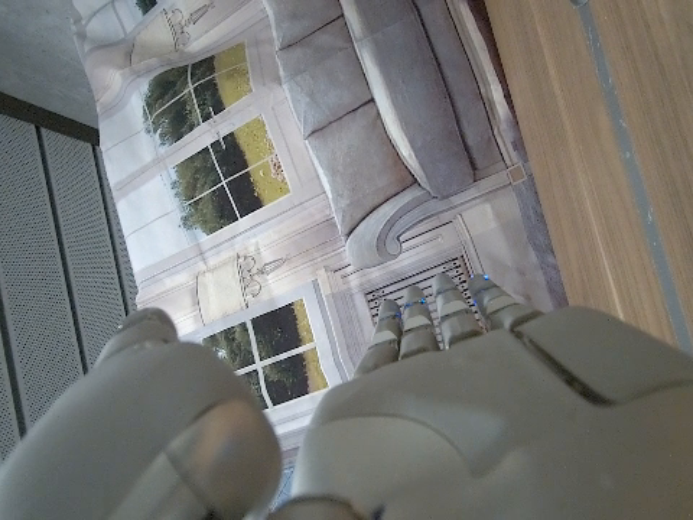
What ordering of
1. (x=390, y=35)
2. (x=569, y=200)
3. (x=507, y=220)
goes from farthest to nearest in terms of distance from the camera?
(x=390, y=35), (x=507, y=220), (x=569, y=200)

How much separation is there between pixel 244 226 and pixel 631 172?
0.608 metres

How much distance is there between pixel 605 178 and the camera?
30.0cm

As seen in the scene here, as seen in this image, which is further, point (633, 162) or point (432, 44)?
point (432, 44)

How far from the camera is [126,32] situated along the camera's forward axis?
2.667 feet

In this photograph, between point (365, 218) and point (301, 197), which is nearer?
point (365, 218)

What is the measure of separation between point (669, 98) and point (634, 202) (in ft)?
0.293

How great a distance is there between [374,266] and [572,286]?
30.8 cm

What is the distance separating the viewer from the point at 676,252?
0.229 metres

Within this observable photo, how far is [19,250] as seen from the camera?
115.1cm

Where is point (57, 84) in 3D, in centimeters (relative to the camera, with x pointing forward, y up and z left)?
(123.8, 58.1, 104.2)

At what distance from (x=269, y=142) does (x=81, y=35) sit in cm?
63.6

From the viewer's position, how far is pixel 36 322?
113.7cm

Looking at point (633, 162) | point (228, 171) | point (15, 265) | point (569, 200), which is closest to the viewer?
point (633, 162)

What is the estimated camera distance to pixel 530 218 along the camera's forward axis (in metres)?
0.506

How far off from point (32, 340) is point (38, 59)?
85.4 centimetres

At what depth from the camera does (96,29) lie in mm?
844

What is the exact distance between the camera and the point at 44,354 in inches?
44.41

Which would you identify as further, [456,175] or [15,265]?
[15,265]

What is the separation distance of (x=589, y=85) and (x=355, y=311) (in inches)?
16.78

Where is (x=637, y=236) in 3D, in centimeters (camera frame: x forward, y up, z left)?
(27.1, 1.9, -25.8)

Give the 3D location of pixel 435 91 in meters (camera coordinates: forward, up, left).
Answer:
(0.549, 0.264, -0.153)

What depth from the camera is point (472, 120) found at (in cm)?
53.8
